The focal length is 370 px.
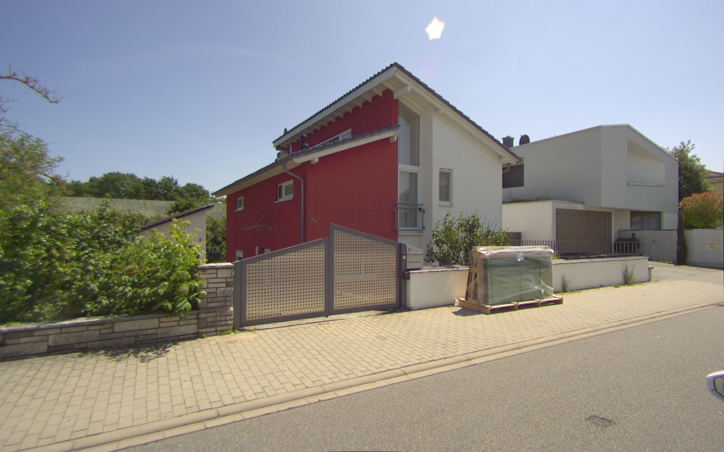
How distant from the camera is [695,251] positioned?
1800 centimetres

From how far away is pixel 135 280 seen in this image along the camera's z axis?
5.14 m

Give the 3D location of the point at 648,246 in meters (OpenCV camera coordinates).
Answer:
(15.50, 0.94, 20.30)

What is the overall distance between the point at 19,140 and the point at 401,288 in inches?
264

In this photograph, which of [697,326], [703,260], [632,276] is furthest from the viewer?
[703,260]

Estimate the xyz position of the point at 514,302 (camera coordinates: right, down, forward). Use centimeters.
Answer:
(303, 144, 752)

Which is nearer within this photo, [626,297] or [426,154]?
[626,297]

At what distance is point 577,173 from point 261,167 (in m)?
16.6

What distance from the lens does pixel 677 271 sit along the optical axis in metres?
14.4

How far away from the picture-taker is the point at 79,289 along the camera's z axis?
4.93 metres

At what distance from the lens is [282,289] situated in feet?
19.6

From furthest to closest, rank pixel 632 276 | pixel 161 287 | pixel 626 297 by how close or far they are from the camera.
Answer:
pixel 632 276 > pixel 626 297 > pixel 161 287

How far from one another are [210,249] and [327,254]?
35741 millimetres

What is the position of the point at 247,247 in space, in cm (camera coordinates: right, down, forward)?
(-510, 78, 1614)

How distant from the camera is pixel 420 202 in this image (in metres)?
13.0

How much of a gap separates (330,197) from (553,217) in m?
12.6

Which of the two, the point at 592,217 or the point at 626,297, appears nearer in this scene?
the point at 626,297

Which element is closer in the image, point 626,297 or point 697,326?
point 697,326

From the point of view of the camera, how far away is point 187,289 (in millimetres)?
5288

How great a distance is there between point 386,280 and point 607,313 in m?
4.23

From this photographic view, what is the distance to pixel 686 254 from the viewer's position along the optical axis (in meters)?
18.3

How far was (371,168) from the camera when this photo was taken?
473 inches

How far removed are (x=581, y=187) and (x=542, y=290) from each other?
14.0m
